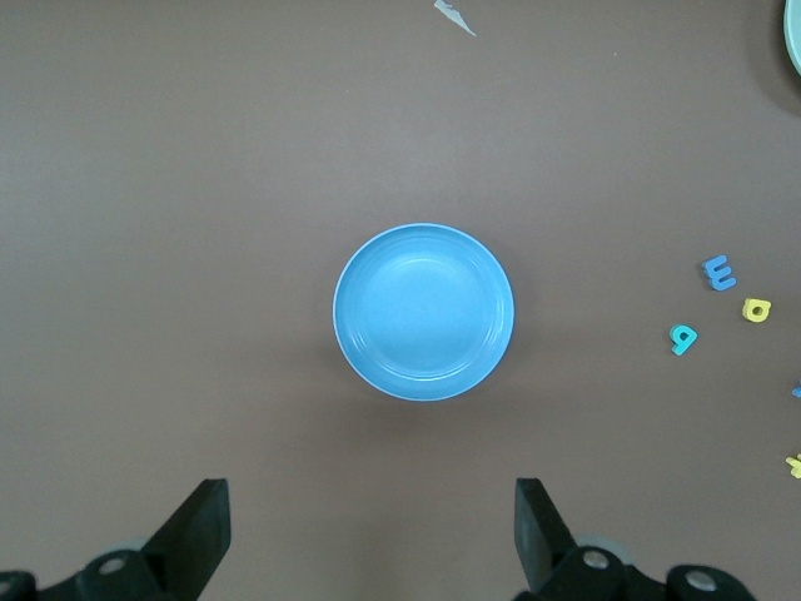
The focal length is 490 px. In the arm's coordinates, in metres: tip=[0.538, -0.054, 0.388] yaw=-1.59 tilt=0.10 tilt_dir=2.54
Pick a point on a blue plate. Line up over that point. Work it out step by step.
Blue plate: pixel (423, 306)
Going straight down, the gripper lands at: (415, 301)
Gap right in the picture ≈ 0.010 m
Gap up in the picture ≈ -0.006 m
Picture right, in the arm's axes = (cos(yaw), sin(yaw)) = (cos(-1.59), sin(-1.59)) = (-0.019, -1.000)
Picture up, in the arm's axes = (-sin(yaw), cos(yaw)) = (1.000, -0.019)
Move = gap right · picture right + gap up · picture up = 0.010 · (-0.019, -1.000) + (-0.006) · (1.000, -0.019) = (-0.006, -0.010) m
Goal = tip + move = (0.538, -0.054) + (-0.006, -0.010) = (0.532, -0.064) m
Length of the move = √((-0.006)² + (-0.010)²) = 0.012 m
Lined up before the move (within 0.02 m)? 0.012 < 0.02, so yes
